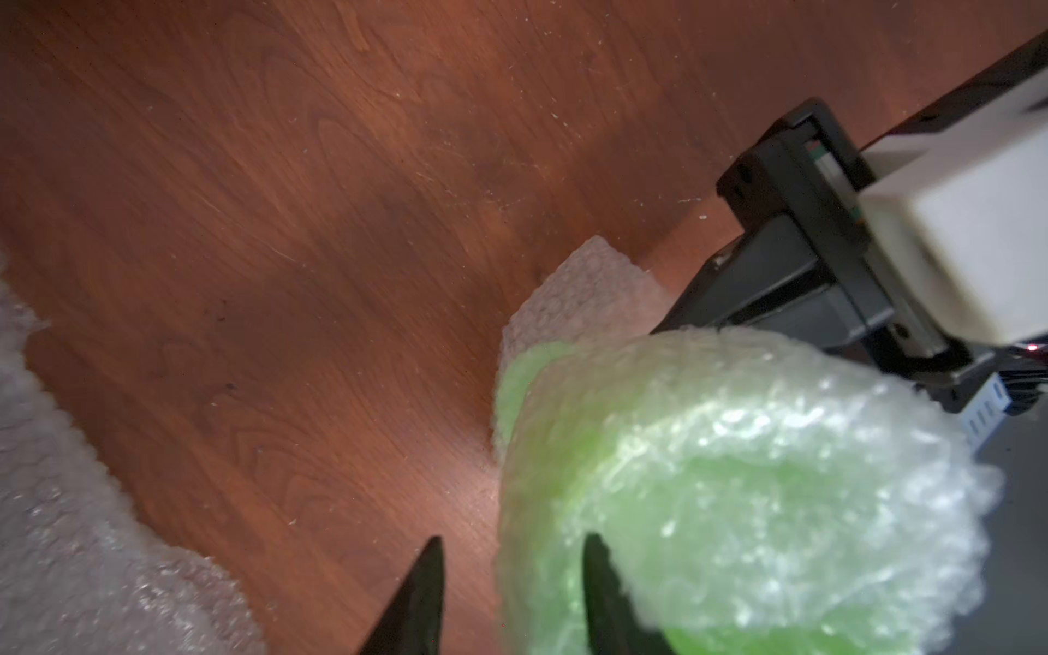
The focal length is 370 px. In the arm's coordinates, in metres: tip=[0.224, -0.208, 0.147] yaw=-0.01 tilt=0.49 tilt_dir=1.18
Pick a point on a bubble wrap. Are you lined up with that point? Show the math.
Bubble wrap: at (100, 590)
Spot straight below the gripper: (475, 420)
Offset right in the image ≈ -0.187 m
Offset up in the image ≈ -0.070 m
Image right, in the arm's axes = (cos(yaw), sin(yaw)) = (cos(-0.01), sin(-0.01)) = (1.000, -0.010)
Image up, in the arm's axes = (-sin(yaw), cos(yaw)) = (0.010, 1.000)
Move = offset right × image right + offset up × image up = -0.187 × (1.000, -0.010) + (-0.070) × (0.010, 1.000) = (-0.188, -0.068) m
New position = tip + move = (0.224, -0.208) + (-0.188, -0.068) = (0.036, -0.276) m
Length of the move = √((-0.188)² + (-0.068)²) = 0.200 m
Lined up (within 0.02 m)? 0.200 ≥ 0.02, so no
